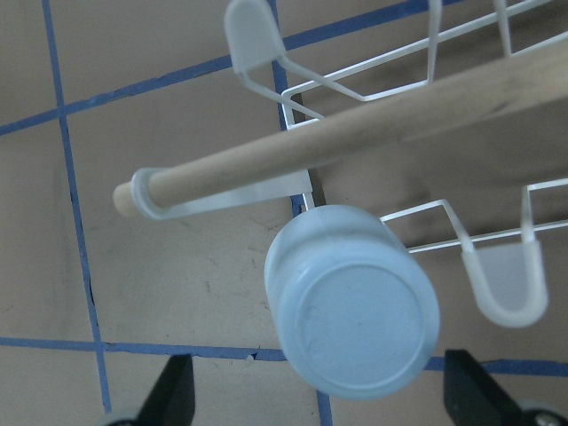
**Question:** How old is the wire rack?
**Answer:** The photo doesn't show how old the rack is.

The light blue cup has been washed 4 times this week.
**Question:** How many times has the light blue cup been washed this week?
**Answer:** 4 times

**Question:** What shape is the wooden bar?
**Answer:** It is a long, straight cylinder.

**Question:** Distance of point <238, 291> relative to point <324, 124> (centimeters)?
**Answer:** Close to 24.8 centimeters.

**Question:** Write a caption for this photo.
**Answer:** A pale blue cup hangs upside down on a white wire rack beside a wooden rod, above a tiled surface.

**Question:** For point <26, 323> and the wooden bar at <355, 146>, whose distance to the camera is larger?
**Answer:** That's point <26, 323>.

